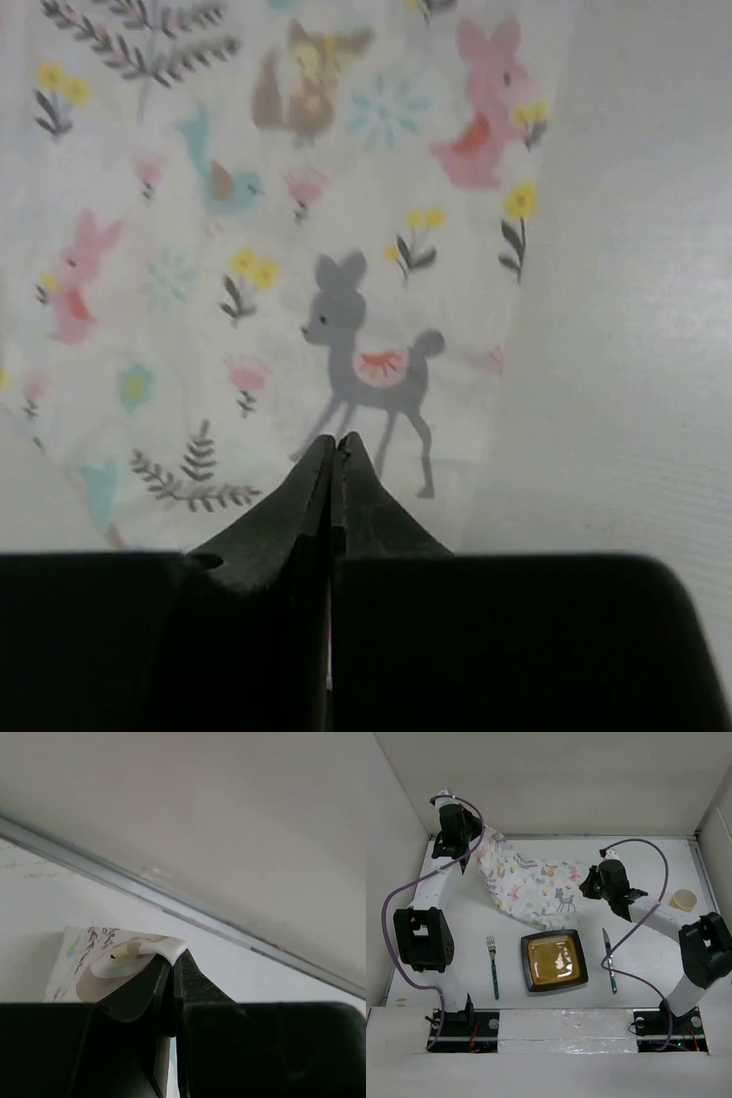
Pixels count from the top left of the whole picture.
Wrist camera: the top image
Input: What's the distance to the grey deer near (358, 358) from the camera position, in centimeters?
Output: 26.8cm.
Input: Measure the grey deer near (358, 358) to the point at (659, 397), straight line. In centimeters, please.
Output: 12.2cm.
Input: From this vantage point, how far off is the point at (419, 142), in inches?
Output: 10.4in.
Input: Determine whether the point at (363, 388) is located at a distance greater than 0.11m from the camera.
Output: Yes.
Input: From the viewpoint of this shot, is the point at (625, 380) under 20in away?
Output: Yes.
